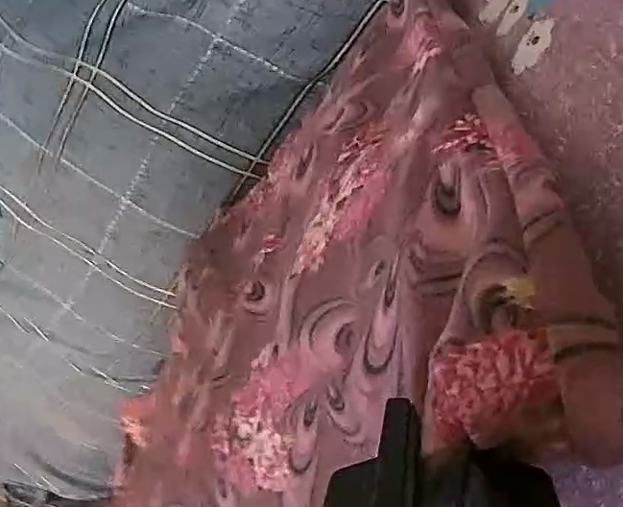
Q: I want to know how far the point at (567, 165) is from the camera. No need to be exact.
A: Around 126 mm
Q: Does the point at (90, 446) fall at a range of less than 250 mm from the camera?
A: No
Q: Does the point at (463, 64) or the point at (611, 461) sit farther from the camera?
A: The point at (463, 64)
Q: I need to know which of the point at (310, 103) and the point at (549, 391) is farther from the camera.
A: The point at (310, 103)
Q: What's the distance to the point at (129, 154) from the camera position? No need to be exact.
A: Around 401 mm
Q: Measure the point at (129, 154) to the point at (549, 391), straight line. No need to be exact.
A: Around 364 mm
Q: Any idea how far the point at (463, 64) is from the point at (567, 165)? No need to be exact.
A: Around 67 mm
